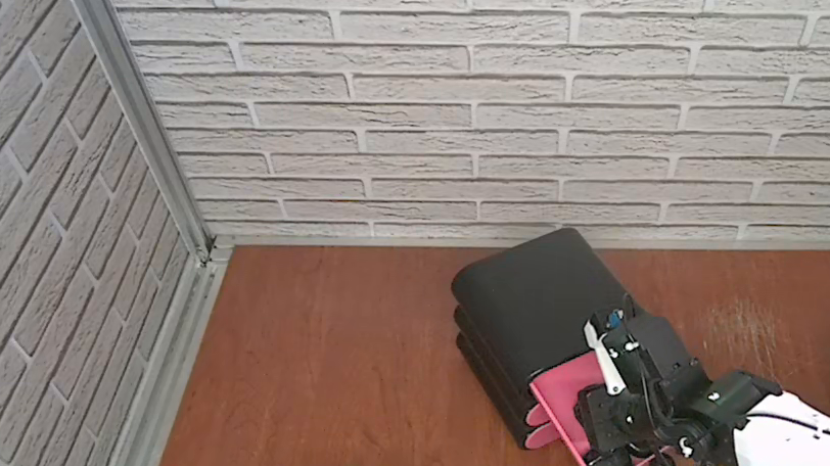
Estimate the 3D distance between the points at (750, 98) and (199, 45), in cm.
76.7
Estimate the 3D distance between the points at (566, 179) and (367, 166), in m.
0.313
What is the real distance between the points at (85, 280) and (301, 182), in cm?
35.6
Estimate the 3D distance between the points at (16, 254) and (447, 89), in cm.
56.6
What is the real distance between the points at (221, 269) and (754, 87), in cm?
87.6
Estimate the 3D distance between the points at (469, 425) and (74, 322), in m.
0.515
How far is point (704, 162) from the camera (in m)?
1.150
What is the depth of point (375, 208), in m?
1.217
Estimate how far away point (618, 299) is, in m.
0.946
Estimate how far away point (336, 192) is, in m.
1.196
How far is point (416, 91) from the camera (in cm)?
104.6
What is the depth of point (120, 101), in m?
1.016
